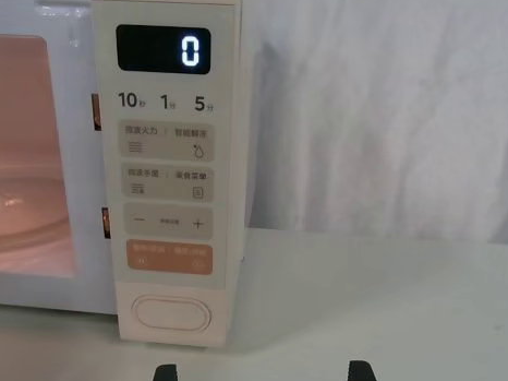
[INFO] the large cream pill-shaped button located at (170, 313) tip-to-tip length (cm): 5.8
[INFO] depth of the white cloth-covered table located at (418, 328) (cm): 37.8
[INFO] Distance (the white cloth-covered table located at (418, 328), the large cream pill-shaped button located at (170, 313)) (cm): 21.9
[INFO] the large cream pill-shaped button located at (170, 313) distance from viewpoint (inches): 12.1
